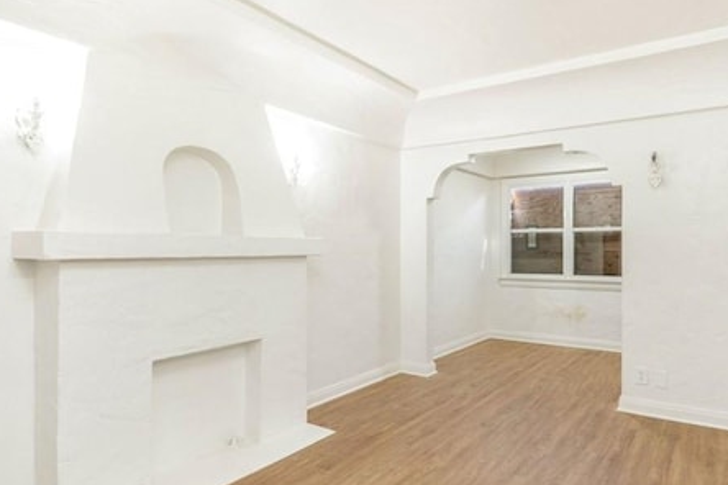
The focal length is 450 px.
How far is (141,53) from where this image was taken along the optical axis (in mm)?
2809

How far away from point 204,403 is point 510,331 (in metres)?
4.47

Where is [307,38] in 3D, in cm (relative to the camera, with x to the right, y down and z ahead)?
(-35, -135, 313)

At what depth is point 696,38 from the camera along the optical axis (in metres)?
2.74

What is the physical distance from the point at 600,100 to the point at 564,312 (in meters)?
3.18

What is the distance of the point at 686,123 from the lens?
310 cm

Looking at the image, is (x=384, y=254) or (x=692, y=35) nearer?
(x=692, y=35)

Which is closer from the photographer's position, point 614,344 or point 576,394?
point 576,394

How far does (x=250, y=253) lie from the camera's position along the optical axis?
3.03m

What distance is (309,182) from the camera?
3.84 meters

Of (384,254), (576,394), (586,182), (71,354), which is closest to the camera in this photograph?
(71,354)

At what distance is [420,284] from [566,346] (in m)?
2.46

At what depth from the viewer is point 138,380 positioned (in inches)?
99.8

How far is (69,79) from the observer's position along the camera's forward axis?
2.63m

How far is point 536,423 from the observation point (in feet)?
10.4

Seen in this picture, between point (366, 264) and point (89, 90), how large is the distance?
2.52 meters

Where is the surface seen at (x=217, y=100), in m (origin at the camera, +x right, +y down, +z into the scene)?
(-0.89, -0.88, 3.01)

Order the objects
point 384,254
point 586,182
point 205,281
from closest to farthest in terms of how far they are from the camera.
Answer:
point 205,281 → point 384,254 → point 586,182

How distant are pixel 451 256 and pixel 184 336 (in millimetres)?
3715

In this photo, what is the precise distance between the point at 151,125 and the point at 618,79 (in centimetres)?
319

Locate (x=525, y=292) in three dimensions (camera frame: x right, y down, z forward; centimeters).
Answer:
(230, 71, 608)

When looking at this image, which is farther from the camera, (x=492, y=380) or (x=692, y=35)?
(x=492, y=380)

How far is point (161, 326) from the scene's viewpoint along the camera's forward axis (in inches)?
104
